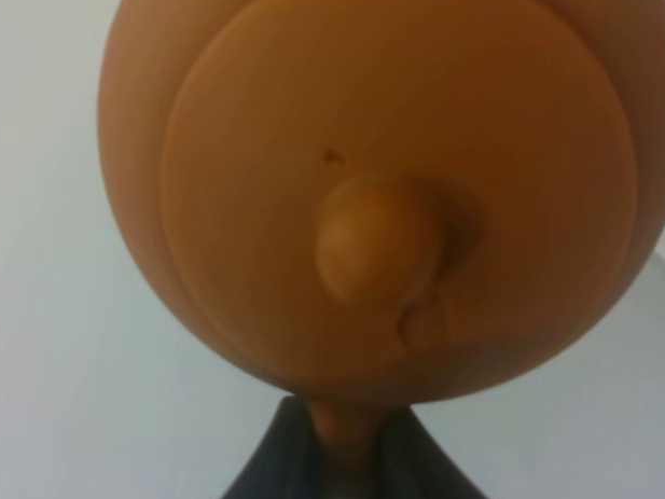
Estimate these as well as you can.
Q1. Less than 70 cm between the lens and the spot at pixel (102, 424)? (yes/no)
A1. yes

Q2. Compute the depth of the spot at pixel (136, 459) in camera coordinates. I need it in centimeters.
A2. It's about 30.2 cm away.

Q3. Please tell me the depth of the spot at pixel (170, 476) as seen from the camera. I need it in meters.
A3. The spot at pixel (170, 476) sits about 0.300 m away.

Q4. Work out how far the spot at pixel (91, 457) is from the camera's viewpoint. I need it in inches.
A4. The spot at pixel (91, 457) sits about 12.1 in away.

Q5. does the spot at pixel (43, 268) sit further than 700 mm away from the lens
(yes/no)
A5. no

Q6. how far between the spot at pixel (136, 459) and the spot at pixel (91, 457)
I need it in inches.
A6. They're about 0.9 in apart.

